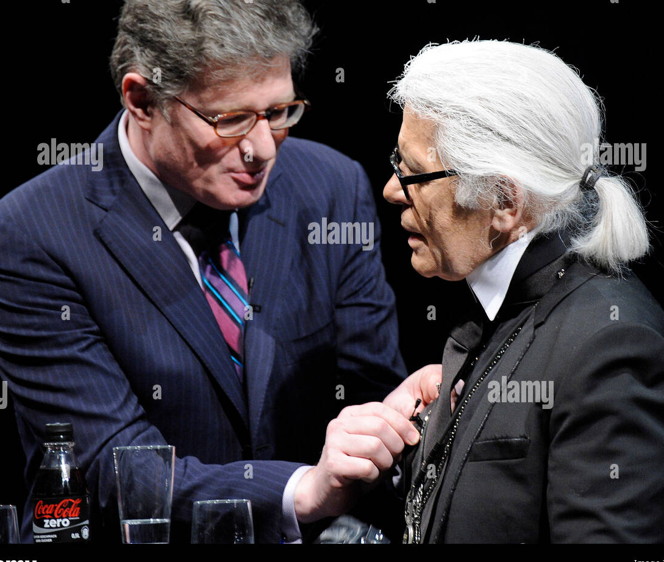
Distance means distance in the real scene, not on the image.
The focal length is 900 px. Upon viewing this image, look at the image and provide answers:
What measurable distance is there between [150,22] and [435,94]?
1096 millimetres

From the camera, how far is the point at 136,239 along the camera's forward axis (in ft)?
9.05

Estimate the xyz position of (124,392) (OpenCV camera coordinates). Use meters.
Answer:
(-0.60, 0.32, 2.65)

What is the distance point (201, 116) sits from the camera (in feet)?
8.75

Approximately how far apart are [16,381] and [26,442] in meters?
0.28

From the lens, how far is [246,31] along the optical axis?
262 cm

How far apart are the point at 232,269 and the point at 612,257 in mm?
1288

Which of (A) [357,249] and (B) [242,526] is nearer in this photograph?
(B) [242,526]

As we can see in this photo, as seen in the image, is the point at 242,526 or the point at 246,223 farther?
the point at 246,223

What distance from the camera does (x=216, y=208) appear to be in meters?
2.84

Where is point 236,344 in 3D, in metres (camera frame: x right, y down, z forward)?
(-0.30, 0.20, 2.84)

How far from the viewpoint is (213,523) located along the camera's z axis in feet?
6.64

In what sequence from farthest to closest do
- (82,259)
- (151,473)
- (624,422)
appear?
(82,259) > (151,473) > (624,422)

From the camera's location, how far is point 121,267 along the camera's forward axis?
108 inches

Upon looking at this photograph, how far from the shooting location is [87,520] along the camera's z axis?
7.08 feet

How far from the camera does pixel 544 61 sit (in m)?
2.03

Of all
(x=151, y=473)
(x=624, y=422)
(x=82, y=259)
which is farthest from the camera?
(x=82, y=259)

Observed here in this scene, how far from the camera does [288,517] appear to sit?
247 cm

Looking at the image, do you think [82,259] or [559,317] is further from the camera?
[82,259]

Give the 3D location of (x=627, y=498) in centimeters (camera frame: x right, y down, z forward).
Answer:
(57, 42, 175)

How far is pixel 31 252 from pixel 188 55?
0.75m

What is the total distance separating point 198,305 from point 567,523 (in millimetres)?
1360

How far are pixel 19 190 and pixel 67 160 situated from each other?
0.62 ft
